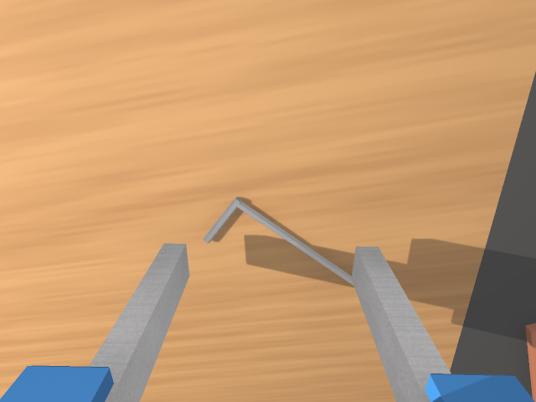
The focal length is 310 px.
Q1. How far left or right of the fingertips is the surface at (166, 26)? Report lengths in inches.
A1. left by 1.6 in

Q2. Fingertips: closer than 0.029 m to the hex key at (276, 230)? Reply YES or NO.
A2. YES

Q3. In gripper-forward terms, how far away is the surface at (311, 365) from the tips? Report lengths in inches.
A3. about 0.8 in

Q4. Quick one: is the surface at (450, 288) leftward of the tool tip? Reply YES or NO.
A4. NO

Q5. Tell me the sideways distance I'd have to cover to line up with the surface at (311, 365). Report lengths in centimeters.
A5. right by 2.6 cm

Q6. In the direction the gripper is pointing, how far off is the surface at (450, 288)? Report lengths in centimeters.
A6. about 1.7 cm

